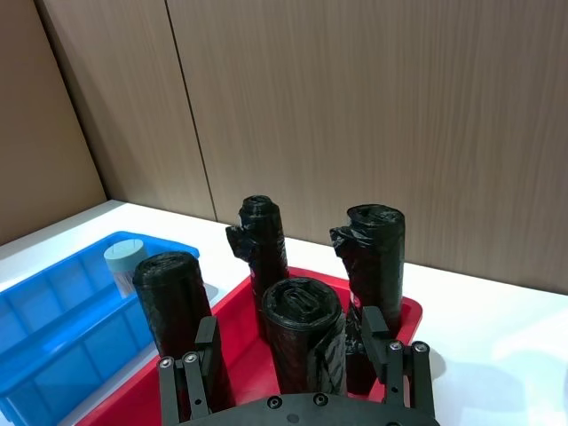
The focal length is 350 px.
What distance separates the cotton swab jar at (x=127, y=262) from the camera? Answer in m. 0.430 m
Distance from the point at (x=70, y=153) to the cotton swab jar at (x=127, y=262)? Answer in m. 0.523 m
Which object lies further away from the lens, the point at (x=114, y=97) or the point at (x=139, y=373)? the point at (x=114, y=97)
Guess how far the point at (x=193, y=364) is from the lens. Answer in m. 0.134 m
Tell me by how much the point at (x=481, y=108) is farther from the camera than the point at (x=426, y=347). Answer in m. 0.225 m
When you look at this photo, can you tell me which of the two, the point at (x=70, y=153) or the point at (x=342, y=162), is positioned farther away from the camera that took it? the point at (x=70, y=153)
